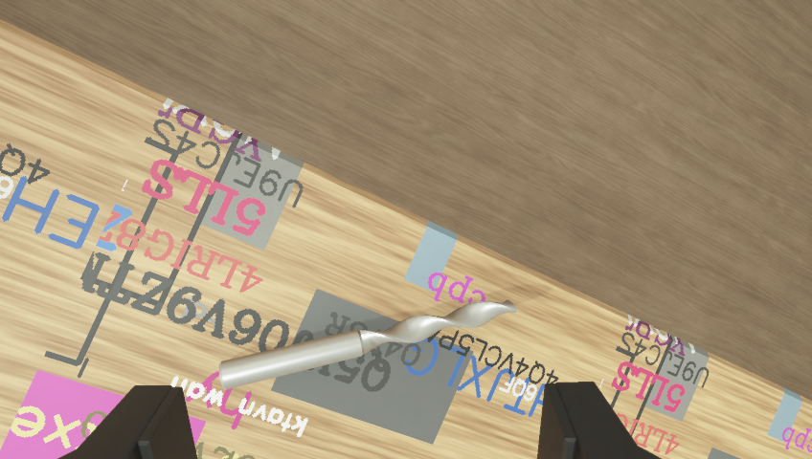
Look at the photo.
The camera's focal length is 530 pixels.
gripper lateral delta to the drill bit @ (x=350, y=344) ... left: 8 millimeters
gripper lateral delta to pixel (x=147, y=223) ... left: 64 millimeters
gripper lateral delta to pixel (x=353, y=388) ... left: 9 millimeters
